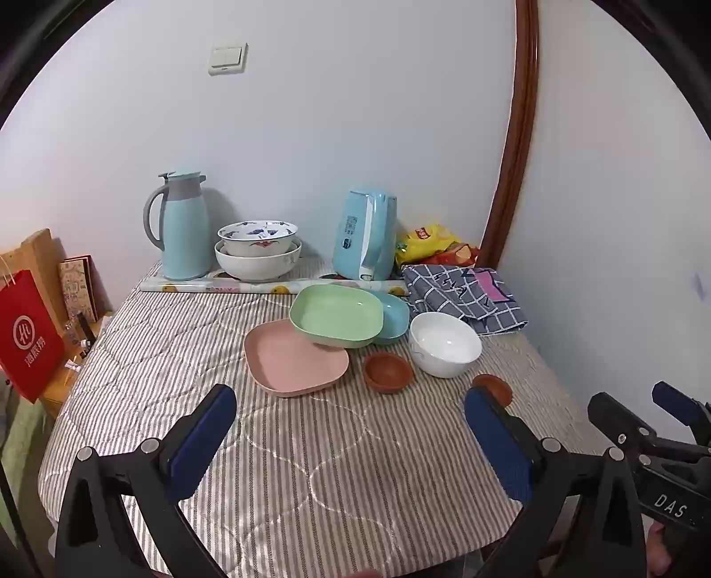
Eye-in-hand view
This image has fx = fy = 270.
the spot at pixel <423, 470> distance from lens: 27.8 cm
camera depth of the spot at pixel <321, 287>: 47.9 cm
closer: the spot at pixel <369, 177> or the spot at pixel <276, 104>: the spot at pixel <276, 104>
